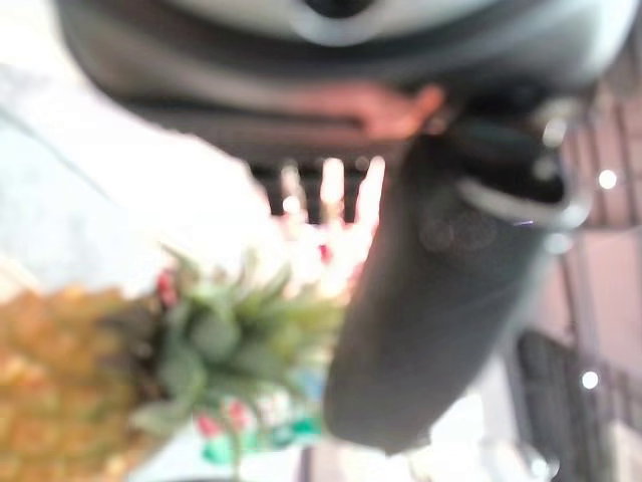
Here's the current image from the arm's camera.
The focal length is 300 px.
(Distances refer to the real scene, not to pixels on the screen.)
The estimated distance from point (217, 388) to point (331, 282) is 6.9cm.
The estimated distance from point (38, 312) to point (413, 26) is 16.0cm.
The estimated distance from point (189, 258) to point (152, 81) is 12.4cm.
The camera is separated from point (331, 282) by 15.6cm.
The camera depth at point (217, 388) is 12.6cm.
